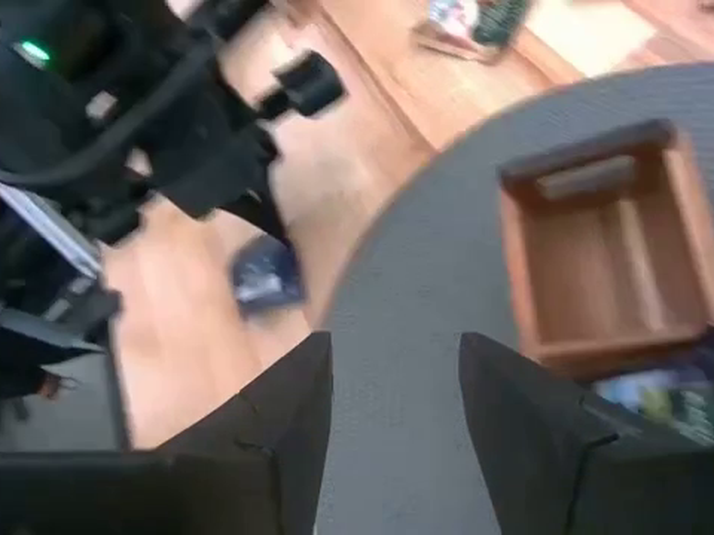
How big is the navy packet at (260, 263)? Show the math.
Physical span ≈ 5.5 cm
Edge pixels: (254, 239), (273, 308)
Span in the image = sqrt((273 - 254)^2 + (308 - 239)^2) = 72 px
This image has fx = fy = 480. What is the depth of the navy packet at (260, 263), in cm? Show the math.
Depth = focal length * physical span / span in the image = 480 * 5.5 / 72 = 36.7 cm
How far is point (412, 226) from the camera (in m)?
0.309
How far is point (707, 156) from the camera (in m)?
0.232
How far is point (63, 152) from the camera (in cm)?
21.2
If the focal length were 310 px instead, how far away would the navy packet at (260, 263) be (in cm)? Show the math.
Depth = focal length * physical span / span in the image = 310 * 5.5 / 72 = 23.7 cm
